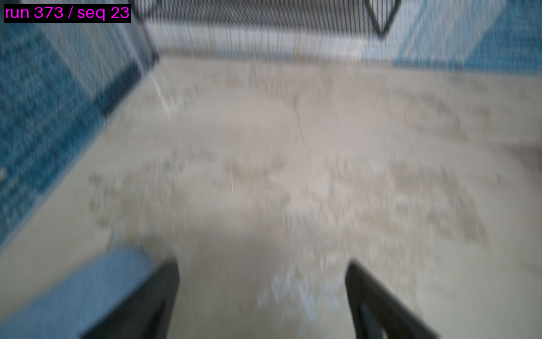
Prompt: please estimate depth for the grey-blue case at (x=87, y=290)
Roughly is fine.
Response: 12 cm

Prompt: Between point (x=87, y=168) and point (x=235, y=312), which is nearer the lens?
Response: point (x=235, y=312)

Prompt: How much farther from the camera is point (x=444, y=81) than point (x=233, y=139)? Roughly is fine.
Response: 8 cm

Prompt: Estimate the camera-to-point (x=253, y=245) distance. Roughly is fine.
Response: 16 cm

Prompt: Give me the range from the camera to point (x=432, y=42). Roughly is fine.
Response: 36 cm

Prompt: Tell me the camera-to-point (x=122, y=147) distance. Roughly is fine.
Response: 23 cm

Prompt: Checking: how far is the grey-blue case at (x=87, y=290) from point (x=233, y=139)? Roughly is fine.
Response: 18 cm

